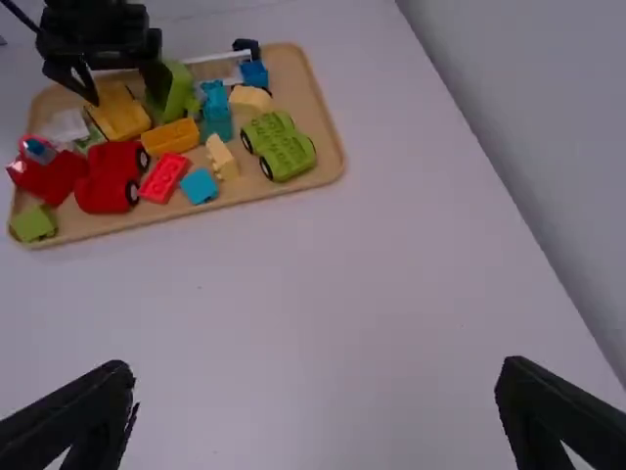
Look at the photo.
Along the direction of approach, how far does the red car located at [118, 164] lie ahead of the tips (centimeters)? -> 35.3 cm
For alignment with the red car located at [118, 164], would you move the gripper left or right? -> left
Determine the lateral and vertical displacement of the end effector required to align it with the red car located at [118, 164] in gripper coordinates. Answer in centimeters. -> left: 22.3 cm, then down: 3.8 cm
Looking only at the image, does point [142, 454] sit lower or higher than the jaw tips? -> lower
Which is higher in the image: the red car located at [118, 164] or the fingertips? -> the red car located at [118, 164]
